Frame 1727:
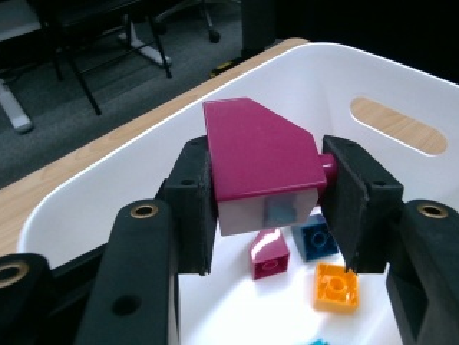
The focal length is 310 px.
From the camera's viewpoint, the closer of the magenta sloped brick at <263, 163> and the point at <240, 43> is the magenta sloped brick at <263, 163>.
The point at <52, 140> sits one hundred forty-nine centimetres from the camera.
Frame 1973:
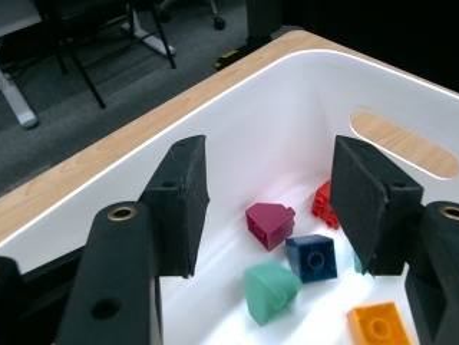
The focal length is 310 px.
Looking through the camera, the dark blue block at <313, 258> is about twenty-five centimetres away.
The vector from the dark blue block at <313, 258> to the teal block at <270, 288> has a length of five centimetres.
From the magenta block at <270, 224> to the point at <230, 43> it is one hundred seventy-nine centimetres.
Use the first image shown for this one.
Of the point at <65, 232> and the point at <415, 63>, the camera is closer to the point at <65, 232>.
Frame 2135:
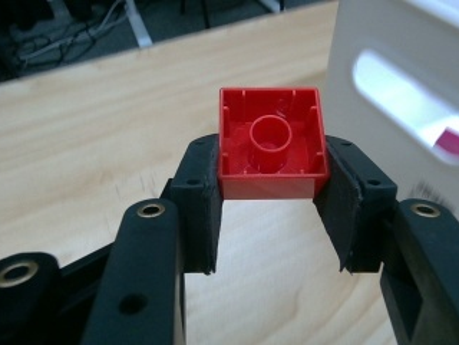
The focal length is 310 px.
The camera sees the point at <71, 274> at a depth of seven centimetres.
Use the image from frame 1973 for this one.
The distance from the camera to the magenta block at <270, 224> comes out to twenty-six centimetres.
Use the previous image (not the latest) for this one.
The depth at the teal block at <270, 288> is twenty-two centimetres.
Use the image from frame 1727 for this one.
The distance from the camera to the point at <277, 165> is ten centimetres.
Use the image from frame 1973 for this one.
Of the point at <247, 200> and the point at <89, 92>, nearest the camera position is the point at <247, 200>.
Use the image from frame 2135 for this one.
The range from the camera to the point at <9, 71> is one hundred thirty-five centimetres.
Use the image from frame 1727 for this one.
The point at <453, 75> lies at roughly eighty-five centimetres from the camera.
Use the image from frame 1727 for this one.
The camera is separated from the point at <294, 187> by nine centimetres.
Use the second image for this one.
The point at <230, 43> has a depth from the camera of one hundred eighty-five centimetres.
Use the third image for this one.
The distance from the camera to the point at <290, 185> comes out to ten centimetres.
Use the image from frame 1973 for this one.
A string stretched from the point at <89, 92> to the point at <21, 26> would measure forty-one centimetres.
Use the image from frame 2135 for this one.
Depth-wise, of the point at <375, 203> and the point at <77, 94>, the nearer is the point at <375, 203>.
